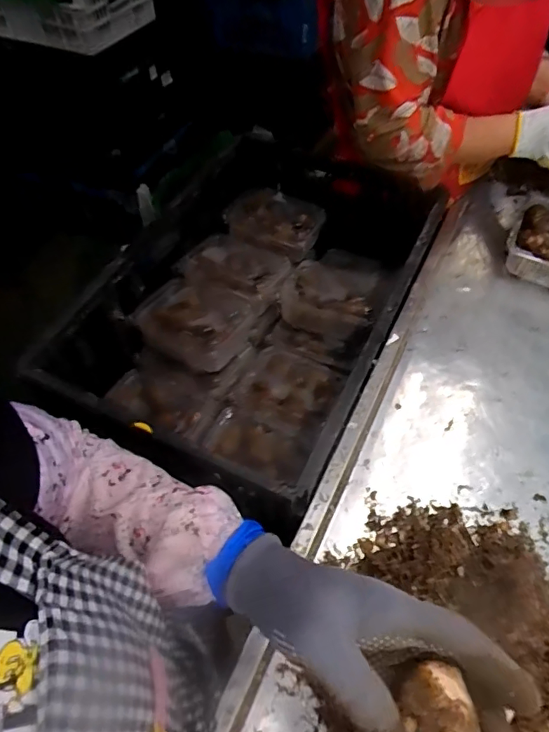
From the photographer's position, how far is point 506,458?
607 mm

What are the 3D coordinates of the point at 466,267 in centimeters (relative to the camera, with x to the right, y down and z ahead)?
(30.8, -15.7, 78.5)

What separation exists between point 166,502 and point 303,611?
126 millimetres

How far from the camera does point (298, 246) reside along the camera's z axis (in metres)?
0.834

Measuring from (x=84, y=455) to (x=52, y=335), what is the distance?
0.319 m

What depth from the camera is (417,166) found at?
2.340 feet

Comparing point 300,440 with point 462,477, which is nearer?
point 462,477

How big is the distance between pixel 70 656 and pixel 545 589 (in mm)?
456

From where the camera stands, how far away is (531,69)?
743 mm

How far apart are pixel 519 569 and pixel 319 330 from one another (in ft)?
1.417

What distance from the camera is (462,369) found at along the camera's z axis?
0.674 m

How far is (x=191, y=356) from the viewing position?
0.708 m

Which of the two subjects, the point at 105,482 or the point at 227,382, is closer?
the point at 105,482

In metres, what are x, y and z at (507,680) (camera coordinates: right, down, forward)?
(0.114, 0.153, 0.239)

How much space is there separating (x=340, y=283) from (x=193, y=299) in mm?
234

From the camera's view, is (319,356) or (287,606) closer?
(287,606)

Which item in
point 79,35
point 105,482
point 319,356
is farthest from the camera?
point 79,35

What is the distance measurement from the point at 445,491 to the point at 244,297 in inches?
16.26

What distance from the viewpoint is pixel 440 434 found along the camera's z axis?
62.1 centimetres

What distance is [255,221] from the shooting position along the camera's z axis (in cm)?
87.0

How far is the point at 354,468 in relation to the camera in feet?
1.930

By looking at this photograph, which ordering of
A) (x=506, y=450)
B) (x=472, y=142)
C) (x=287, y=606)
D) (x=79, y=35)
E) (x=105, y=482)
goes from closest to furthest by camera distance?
1. (x=287, y=606)
2. (x=105, y=482)
3. (x=506, y=450)
4. (x=472, y=142)
5. (x=79, y=35)

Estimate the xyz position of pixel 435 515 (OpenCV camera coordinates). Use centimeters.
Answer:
(18.4, 17.1, 56.1)
